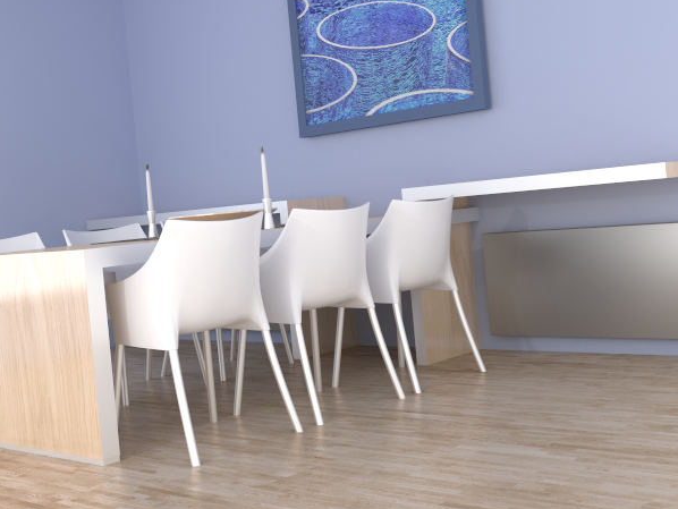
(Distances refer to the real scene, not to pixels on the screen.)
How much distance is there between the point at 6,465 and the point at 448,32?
291cm

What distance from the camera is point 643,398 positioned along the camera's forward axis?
11.9ft

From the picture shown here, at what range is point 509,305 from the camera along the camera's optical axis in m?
4.89

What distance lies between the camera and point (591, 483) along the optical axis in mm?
2666

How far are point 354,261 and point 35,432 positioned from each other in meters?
1.33

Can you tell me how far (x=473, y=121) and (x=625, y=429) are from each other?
218cm

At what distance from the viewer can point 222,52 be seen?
6.17 m

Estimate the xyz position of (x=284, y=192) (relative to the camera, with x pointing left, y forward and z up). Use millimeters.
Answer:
(325, 5929, 369)

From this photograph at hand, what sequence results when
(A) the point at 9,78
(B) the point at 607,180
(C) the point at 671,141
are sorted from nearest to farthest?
(B) the point at 607,180 < (C) the point at 671,141 < (A) the point at 9,78

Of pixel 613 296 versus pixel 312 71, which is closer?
pixel 613 296

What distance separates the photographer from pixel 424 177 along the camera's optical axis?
5243 millimetres

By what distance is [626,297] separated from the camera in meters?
4.48

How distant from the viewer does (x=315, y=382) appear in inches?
170

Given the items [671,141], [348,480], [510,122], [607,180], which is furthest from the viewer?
[510,122]

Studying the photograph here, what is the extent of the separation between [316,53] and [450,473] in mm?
3227

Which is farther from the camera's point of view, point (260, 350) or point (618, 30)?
point (260, 350)

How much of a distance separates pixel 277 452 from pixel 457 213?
1970mm

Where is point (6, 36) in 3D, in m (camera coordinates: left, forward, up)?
(2.04, 6.10, 1.33)

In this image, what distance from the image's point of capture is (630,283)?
14.6 ft

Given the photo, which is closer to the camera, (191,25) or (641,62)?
(641,62)

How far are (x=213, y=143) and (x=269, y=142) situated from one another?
0.49 metres

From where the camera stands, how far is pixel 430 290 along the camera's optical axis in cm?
481

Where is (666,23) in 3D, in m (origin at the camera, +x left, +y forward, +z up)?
(-1.41, 4.32, 1.00)
